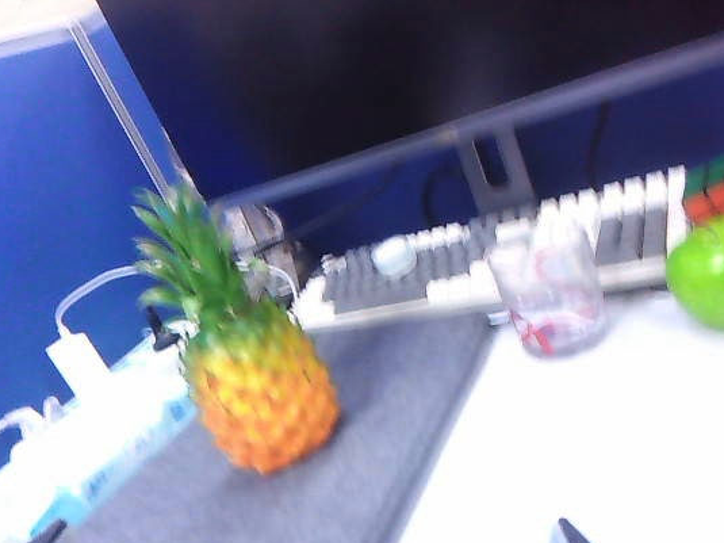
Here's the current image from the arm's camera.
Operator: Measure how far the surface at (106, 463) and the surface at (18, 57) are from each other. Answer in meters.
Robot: About 0.560 m apart.
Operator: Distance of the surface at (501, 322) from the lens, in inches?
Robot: Around 22.5 in.
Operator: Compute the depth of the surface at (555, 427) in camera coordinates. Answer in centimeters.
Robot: Close to 42.1 cm.
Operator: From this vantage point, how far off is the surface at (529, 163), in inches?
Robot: Roughly 25.9 in from the viewpoint.
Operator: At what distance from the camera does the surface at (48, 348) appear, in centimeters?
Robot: 76.3 cm from the camera.
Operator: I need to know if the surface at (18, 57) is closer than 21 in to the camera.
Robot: No
